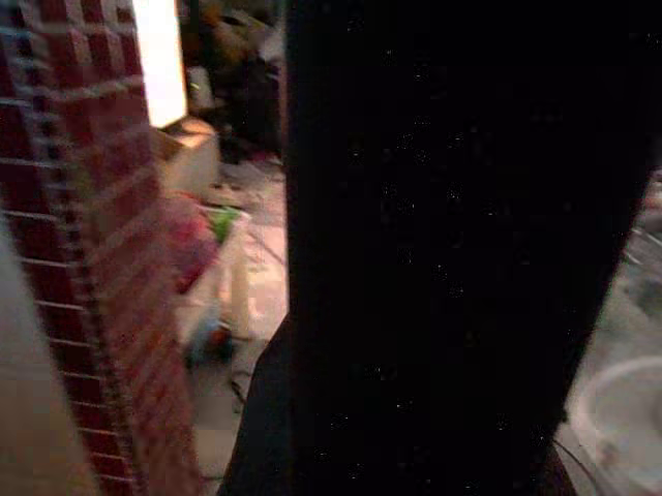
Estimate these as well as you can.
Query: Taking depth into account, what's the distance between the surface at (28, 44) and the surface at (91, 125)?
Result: 79 mm
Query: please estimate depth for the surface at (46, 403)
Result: 507 mm
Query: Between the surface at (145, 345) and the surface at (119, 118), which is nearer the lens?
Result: The surface at (119, 118)
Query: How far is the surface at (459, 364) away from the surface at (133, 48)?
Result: 452 mm
